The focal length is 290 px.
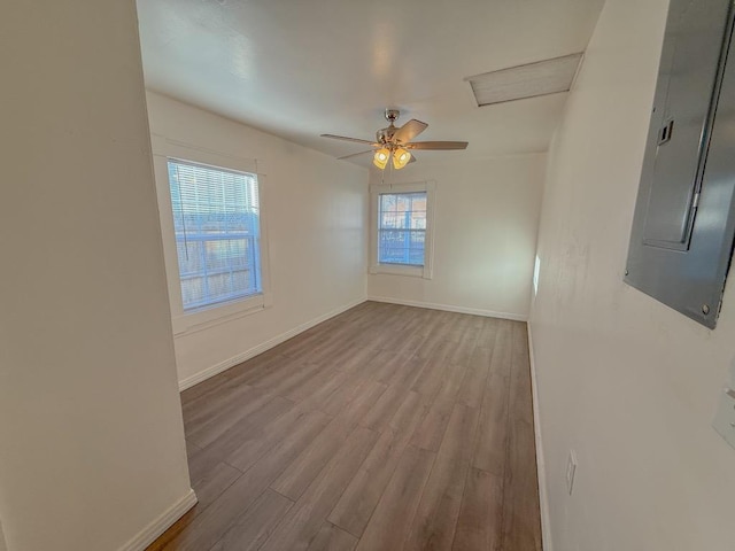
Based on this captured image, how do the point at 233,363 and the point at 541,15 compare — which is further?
the point at 233,363

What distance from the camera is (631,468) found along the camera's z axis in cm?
61

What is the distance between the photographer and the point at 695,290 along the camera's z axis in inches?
17.1

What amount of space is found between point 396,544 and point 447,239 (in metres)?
3.94

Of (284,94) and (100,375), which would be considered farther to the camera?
(284,94)

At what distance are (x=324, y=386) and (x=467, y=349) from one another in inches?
68.9

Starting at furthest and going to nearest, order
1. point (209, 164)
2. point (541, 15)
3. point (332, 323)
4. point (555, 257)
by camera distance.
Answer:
point (332, 323)
point (209, 164)
point (555, 257)
point (541, 15)

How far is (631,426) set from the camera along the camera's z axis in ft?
2.08

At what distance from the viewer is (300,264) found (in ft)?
12.1

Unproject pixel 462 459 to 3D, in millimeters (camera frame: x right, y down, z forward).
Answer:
(583, 1134, 1755)

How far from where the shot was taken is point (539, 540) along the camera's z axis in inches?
51.4

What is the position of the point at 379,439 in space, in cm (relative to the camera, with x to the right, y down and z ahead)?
(8, 110, 191)

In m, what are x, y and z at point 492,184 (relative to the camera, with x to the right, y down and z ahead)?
(1.83, -1.34, 4.18)

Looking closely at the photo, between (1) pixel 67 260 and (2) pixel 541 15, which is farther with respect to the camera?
(2) pixel 541 15

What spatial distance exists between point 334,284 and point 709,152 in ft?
13.6

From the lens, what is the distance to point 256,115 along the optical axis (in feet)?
8.34

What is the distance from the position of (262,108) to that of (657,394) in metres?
2.85

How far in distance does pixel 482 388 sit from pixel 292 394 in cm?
166

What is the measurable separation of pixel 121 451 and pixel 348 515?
1.05 m

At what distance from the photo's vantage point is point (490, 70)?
179 centimetres

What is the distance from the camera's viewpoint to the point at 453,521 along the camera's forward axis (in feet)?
4.54

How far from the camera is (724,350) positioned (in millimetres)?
386

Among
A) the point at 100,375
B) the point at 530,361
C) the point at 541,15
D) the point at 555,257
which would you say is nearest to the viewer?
the point at 100,375
